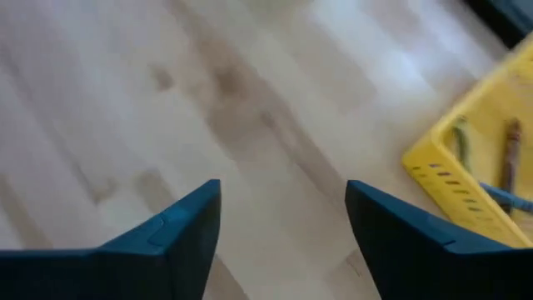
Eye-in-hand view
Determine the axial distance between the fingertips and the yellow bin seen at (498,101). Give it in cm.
13.6
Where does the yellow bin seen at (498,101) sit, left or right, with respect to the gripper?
right
